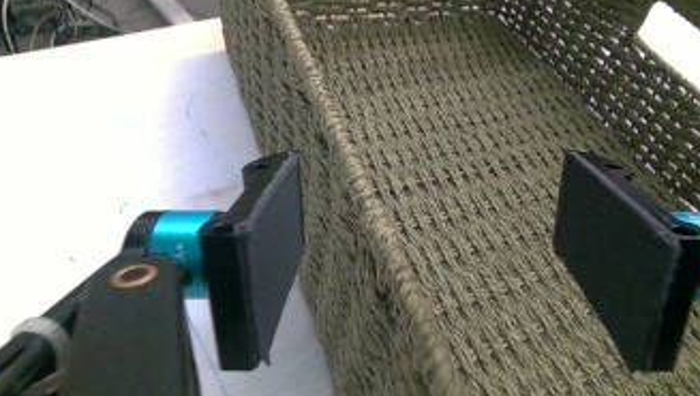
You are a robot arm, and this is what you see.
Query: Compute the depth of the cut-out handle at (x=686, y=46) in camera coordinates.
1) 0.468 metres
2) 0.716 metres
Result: 1)
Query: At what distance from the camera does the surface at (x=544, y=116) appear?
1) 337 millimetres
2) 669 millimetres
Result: 1)
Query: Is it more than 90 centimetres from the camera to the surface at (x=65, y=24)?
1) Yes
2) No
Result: 1)
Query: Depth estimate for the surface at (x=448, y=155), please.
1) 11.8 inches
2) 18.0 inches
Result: 1)
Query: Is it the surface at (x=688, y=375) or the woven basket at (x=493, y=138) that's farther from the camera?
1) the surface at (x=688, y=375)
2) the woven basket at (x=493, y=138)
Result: 2)
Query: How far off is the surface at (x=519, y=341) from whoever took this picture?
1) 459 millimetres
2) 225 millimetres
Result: 2)
